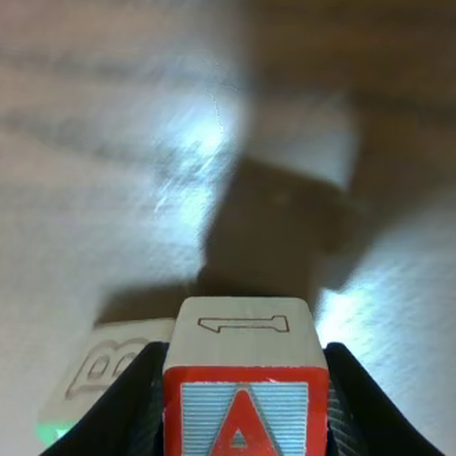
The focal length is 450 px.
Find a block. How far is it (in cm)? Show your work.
Position in the image: (246, 366)
Opposite edges: (164, 376), (327, 376)
Apparent size = 327 − 164 = 163 px
Real size ≈ 2.9 cm
Depth = focal length × real size ÷ apparent size = 450 × 2.9 ÷ 163 = 8.0 cm
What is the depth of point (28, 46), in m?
0.088
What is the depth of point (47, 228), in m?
0.111
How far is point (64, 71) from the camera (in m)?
0.089
